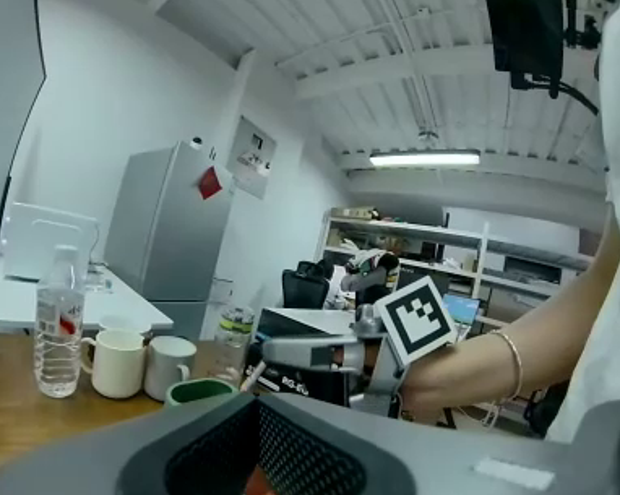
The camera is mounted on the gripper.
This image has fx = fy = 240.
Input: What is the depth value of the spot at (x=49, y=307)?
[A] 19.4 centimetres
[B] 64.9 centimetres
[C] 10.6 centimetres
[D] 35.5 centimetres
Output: [A] 19.4 centimetres
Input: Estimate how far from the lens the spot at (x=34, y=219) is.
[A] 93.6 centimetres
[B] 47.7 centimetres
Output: [B] 47.7 centimetres
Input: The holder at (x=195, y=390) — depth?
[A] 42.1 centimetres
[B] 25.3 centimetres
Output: [B] 25.3 centimetres
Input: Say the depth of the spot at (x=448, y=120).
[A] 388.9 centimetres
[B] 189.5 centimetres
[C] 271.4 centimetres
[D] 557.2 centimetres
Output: [C] 271.4 centimetres
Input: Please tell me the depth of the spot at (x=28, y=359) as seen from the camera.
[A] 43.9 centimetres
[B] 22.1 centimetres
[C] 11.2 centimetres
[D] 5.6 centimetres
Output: [B] 22.1 centimetres
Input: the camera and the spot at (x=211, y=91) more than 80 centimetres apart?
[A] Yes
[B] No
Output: [A] Yes
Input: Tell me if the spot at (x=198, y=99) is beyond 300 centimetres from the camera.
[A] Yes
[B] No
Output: [B] No
